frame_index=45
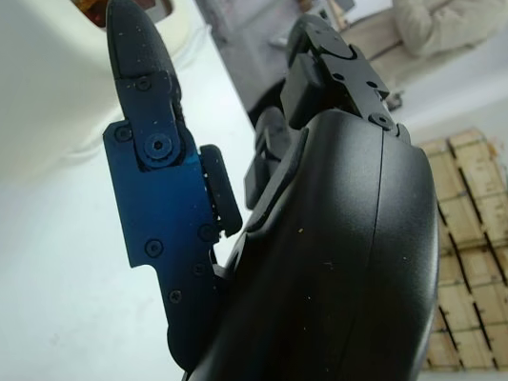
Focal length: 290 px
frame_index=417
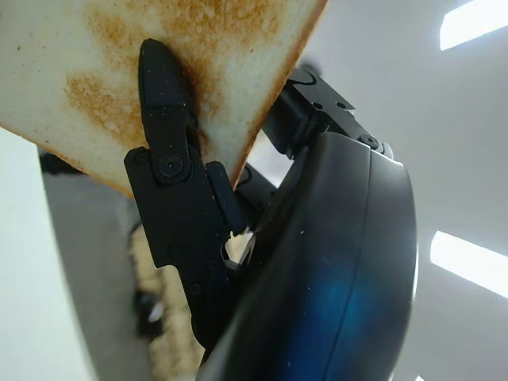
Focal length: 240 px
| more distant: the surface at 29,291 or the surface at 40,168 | The surface at 40,168 |
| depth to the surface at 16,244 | 35.6 centimeters |
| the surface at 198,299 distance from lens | 6.8 centimeters |
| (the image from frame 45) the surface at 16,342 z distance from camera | 18.5 centimeters |
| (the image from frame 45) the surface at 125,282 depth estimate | 26.5 centimeters |
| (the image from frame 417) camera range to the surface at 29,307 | 35.3 centimeters |
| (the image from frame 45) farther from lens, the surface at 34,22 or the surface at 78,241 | The surface at 78,241 |
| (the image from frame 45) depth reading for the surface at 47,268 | 21.4 centimeters |
